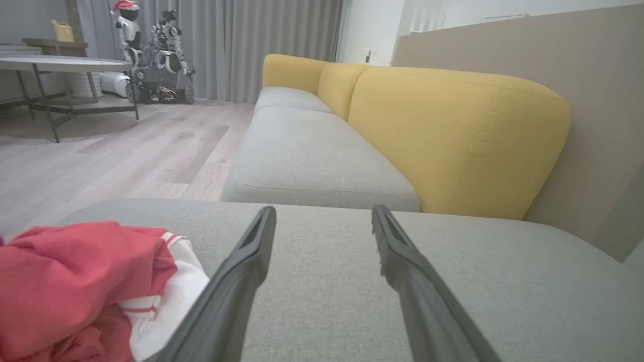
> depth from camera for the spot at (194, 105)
112.3 inches.
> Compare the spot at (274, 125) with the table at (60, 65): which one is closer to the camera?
The spot at (274, 125).
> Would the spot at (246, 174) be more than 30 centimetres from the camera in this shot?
Yes.
